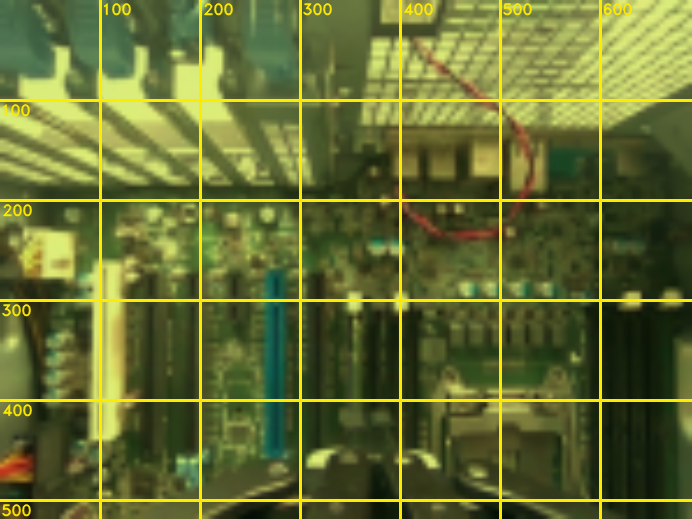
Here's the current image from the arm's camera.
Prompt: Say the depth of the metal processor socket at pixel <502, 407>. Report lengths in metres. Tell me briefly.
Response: Estimated at 0.212 m.

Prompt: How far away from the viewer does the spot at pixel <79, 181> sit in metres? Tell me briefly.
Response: 0.202 m, roughly.

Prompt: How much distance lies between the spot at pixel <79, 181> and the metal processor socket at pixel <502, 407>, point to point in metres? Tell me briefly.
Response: It comes to 0.234 m.

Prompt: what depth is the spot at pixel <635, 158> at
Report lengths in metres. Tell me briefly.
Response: Estimated at 0.201 m.

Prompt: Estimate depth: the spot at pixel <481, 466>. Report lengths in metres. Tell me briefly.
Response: I'd estimate 0.093 m.

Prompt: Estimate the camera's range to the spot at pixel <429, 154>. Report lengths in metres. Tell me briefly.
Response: Roughly 0.205 m.

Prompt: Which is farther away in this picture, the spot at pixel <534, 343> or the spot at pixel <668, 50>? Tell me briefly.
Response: It would be the spot at pixel <534, 343>.

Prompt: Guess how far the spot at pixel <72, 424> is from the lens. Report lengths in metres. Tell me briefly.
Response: 0.209 m, roughly.

